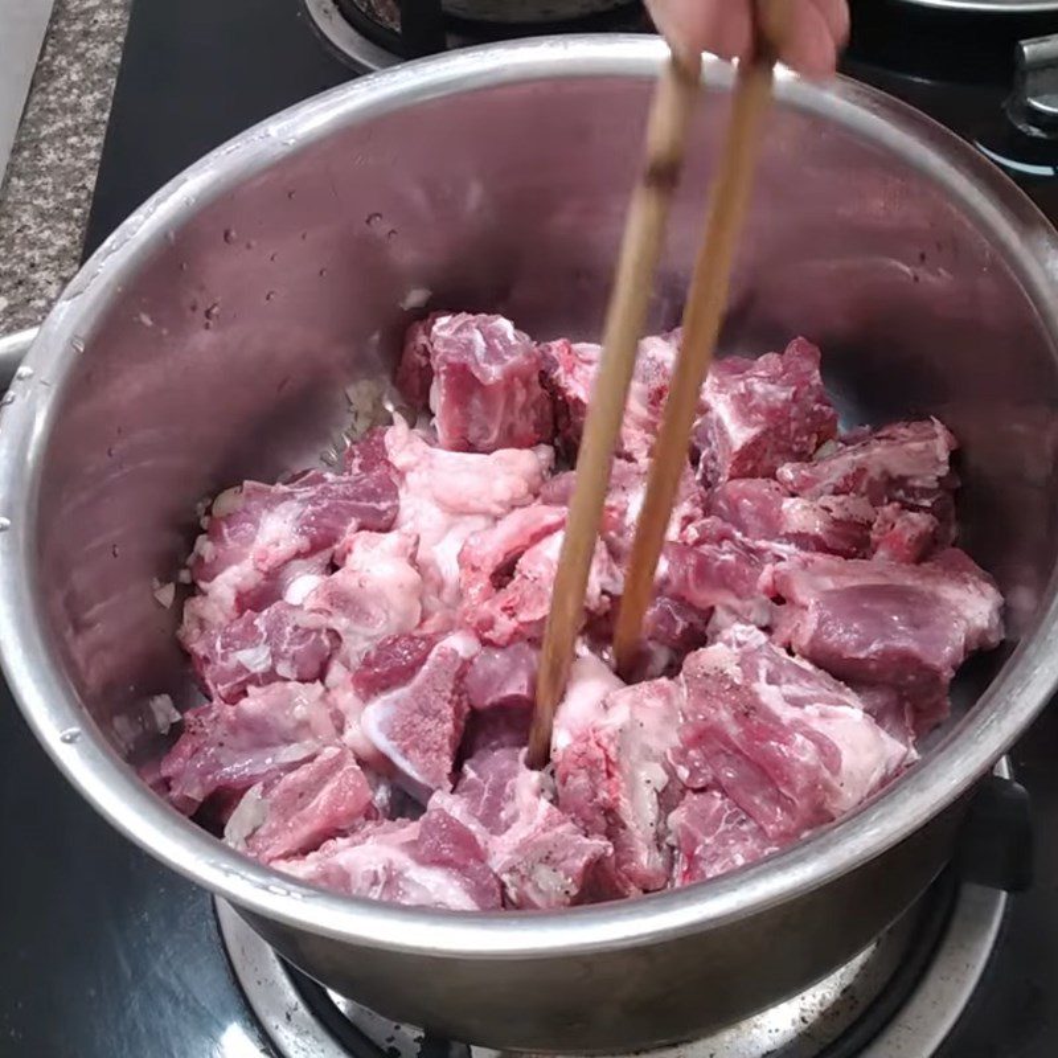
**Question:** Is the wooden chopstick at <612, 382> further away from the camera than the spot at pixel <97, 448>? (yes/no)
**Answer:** No

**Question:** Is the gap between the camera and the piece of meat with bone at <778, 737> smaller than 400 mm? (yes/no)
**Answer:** No

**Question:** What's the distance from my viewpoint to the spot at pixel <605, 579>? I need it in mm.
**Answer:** The depth is 563 mm.

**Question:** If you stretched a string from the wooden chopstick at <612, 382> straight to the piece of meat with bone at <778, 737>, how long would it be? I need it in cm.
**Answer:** Around 10.6 cm.

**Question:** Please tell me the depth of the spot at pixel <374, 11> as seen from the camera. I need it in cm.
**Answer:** Looks like 72.3 cm.

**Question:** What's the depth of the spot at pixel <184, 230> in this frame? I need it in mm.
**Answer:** I'd say 561 mm.

